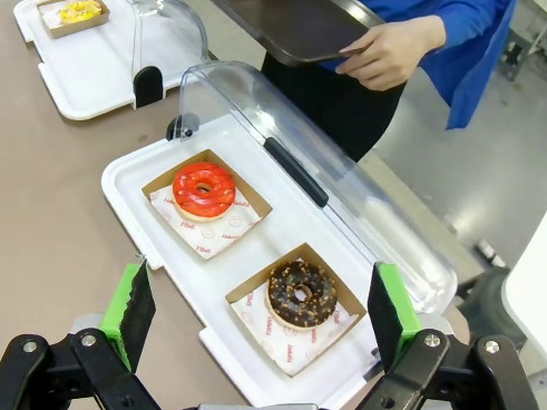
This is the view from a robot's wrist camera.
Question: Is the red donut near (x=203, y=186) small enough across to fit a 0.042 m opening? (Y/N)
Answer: N

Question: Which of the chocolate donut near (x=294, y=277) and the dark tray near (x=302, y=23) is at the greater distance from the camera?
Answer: dark tray

